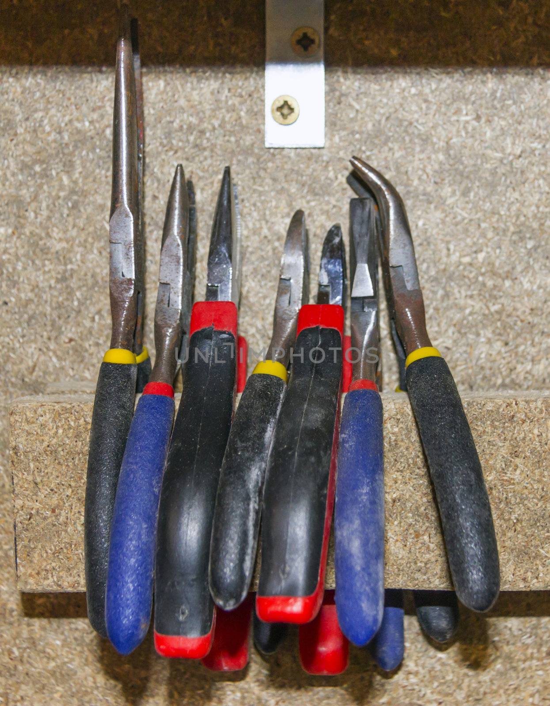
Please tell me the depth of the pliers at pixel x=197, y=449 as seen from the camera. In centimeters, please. roughly 28.7 cm
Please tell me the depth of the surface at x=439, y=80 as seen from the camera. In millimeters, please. roughly 360 mm
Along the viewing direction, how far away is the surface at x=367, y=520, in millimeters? roughly 280 mm
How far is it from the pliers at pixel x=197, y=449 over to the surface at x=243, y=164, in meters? roughly 0.130 m
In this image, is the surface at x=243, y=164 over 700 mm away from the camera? no
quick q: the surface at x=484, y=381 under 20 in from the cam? yes
